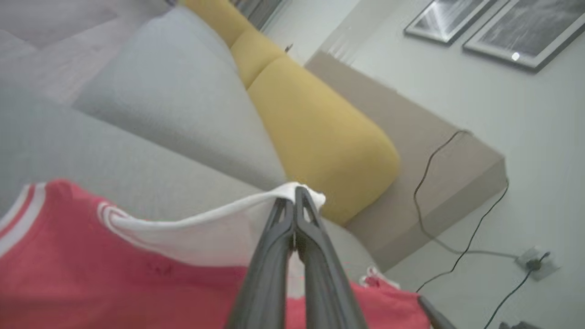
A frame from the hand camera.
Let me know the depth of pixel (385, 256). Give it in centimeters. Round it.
87 cm or so.
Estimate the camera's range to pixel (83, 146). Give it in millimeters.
237 mm or so.
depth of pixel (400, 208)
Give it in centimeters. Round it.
That's 82 cm.
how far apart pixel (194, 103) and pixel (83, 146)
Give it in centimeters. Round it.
Around 39 cm, point to point.
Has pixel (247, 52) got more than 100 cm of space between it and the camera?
yes
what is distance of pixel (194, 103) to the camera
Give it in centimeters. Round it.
Pixel (194, 103) sits about 59 cm away.
